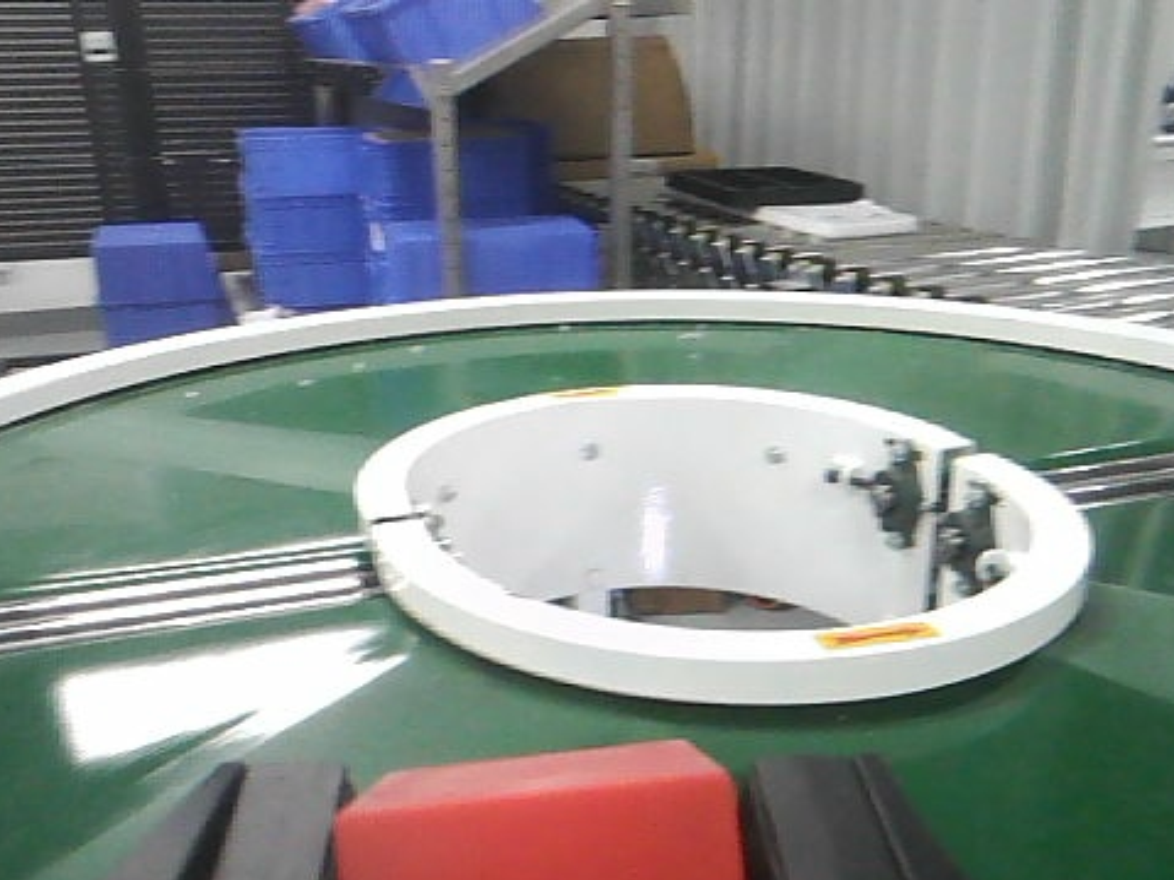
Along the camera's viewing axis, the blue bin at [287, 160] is 11.5 ft out.
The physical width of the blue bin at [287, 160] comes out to 0.6 ft.
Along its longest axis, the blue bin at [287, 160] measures 1.1 ft.
